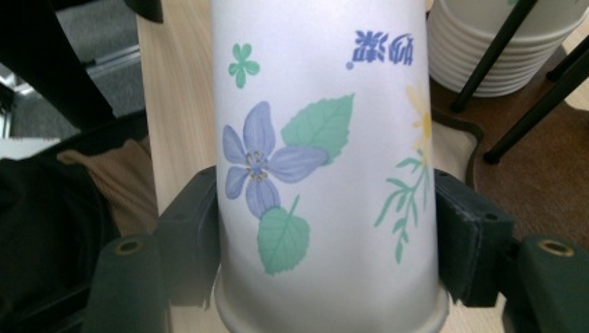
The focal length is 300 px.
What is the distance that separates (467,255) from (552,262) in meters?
0.013

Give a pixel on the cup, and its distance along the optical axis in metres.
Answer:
(327, 167), 0.051 metres

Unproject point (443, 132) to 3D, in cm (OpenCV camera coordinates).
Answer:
(9.7, -2.2, 19.4)

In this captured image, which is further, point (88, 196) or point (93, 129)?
point (93, 129)

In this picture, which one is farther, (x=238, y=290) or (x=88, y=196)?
(x=88, y=196)

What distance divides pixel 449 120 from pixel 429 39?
5.2 cm

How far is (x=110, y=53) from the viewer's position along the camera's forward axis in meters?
1.252

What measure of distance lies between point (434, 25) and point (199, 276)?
0.618 ft

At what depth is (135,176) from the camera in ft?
0.983

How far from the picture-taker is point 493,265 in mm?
63

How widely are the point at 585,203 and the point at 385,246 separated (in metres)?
0.169

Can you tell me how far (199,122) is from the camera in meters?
0.223

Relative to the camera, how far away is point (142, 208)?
0.283 metres

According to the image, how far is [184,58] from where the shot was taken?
0.253 metres

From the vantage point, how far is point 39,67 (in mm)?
384

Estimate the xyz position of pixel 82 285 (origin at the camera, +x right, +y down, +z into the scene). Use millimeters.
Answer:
(-159, 90, 225)

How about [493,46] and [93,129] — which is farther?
[93,129]

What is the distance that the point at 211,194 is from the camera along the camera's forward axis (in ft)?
0.236
